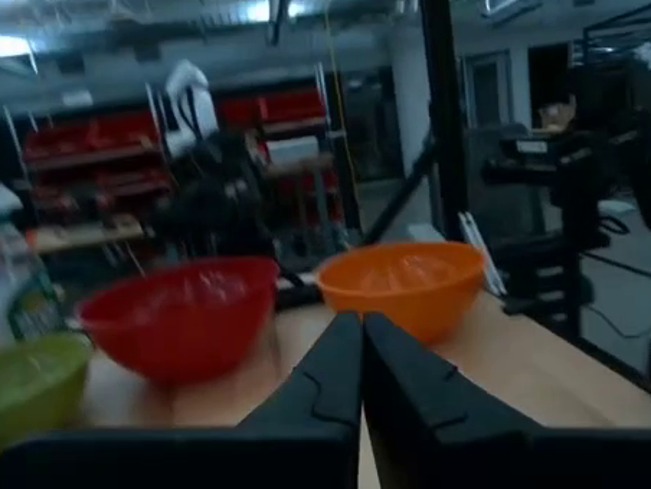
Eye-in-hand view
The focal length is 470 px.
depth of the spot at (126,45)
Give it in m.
The depth is 4.506 m.

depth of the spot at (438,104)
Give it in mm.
That's 743 mm.

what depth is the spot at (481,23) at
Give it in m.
Looks like 5.113 m.

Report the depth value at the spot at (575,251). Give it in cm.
82.6 cm or so.

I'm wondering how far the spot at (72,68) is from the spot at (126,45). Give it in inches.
Looks like 21.2 in.

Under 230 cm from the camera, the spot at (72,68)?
no

